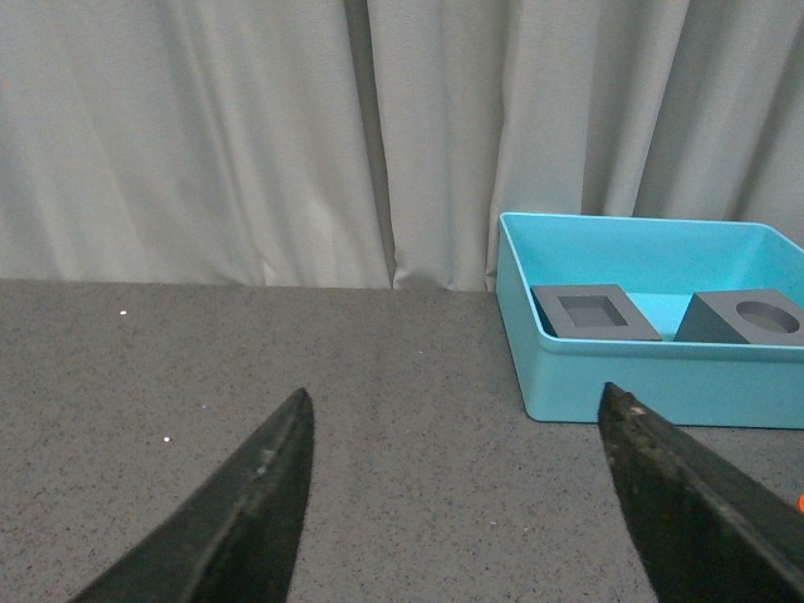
In the pointing direction, the distance still to close between the jaws and the blue box at <676, 386> is 25.2 cm.
The off-center distance of the blue box at <676, 386> from the gripper centerline is 22.3 cm right.
